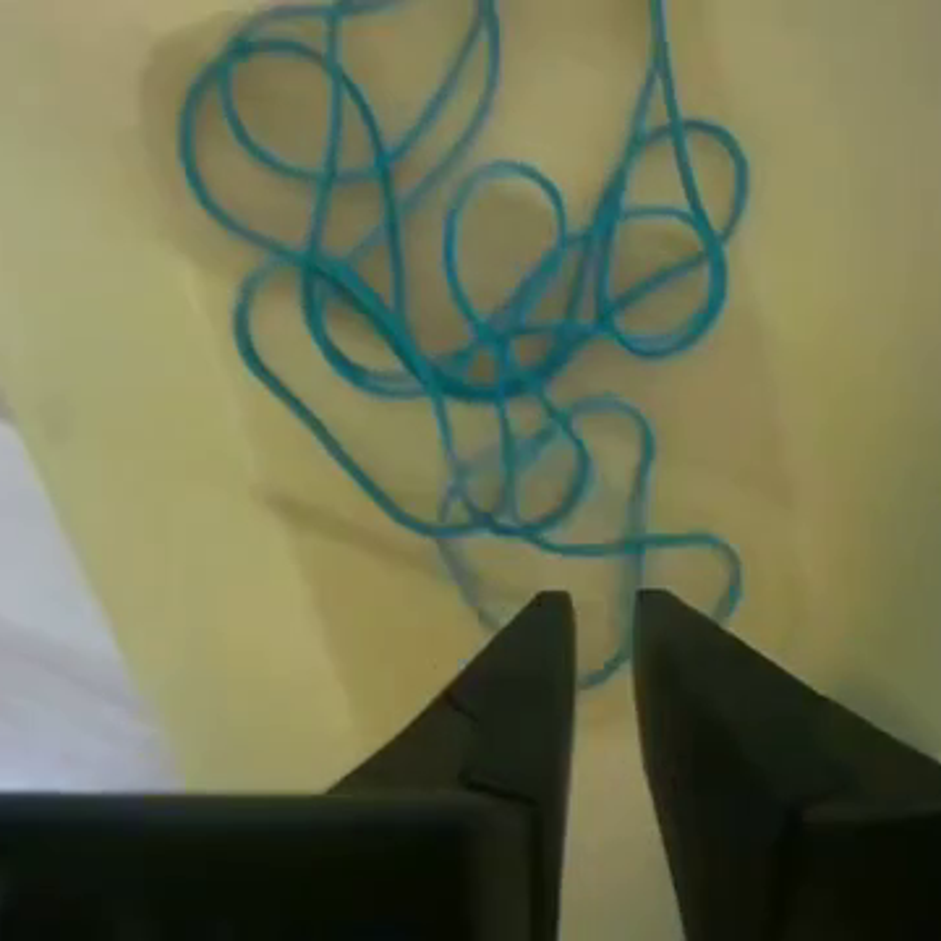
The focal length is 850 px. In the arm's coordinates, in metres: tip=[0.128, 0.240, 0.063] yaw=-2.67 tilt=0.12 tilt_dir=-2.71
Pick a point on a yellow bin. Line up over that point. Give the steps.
Yellow bin: pixel (296, 628)
Going straight down, the gripper lands at: (531, 432)
Error right in the picture ≈ -0.053 m
Error up in the picture ≈ -0.045 m
Picture right, in the arm's axes = (cos(yaw), sin(yaw)) = (cos(-2.67), sin(-2.67)) = (-0.891, -0.454)
Picture up, in the arm's axes = (-sin(yaw), cos(yaw)) = (0.454, -0.891)
Move = error right × picture right + error up × picture up = -0.053 × (-0.891, -0.454) + (-0.045) × (0.454, -0.891) = (0.027, 0.064) m
New position = tip + move = (0.128, 0.240) + (0.027, 0.064) = (0.155, 0.304) m
Length of the move = √(0.027² + 0.064²) = 0.069 m
Lined up already (within 0.02 m)? 0.069 ≥ 0.02, so no
